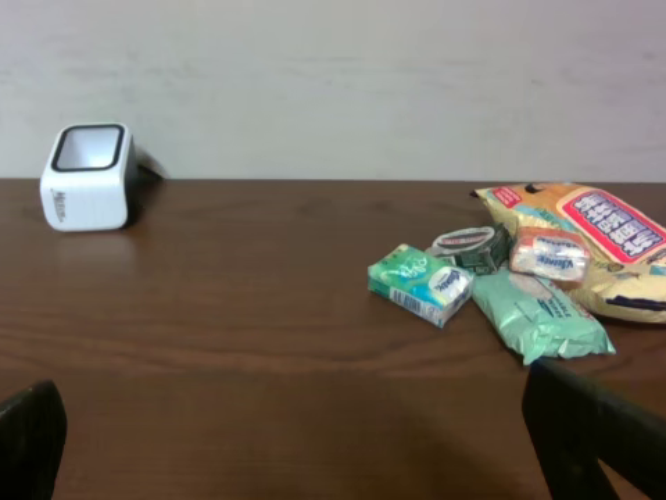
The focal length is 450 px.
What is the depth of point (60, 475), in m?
0.256
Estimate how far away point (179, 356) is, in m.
0.335
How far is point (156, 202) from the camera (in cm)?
55.6
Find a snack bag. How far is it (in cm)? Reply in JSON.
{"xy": [652, 284], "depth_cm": 32.7}
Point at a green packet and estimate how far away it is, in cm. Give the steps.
Location: (415, 278)
Edges: (380, 260), (461, 303)
Span in pixels = √((461 - 380)² + (303 - 260)²) = 92 px
Real span ≈ 7.5 cm
Depth = focal length × real span / span in pixels = 450 × 7.5 / 92 = 36.7 cm
